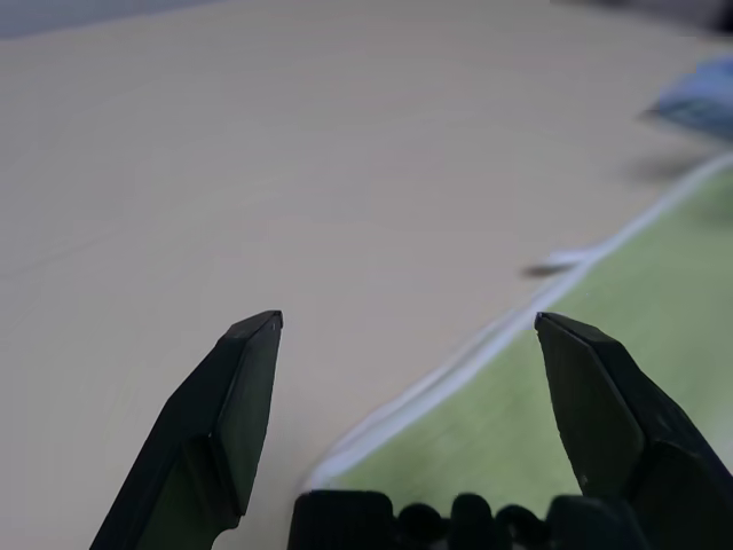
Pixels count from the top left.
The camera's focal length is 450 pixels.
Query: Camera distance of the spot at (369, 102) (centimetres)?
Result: The camera is 51.7 cm from the spot at (369, 102).
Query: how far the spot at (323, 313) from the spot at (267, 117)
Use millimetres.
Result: The distance is about 285 mm.
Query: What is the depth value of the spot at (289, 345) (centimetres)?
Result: Estimated at 29.0 cm.
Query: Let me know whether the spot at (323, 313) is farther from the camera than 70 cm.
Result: No.
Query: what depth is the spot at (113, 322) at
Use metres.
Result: Approximately 0.304 m.
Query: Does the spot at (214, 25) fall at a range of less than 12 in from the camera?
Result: No.
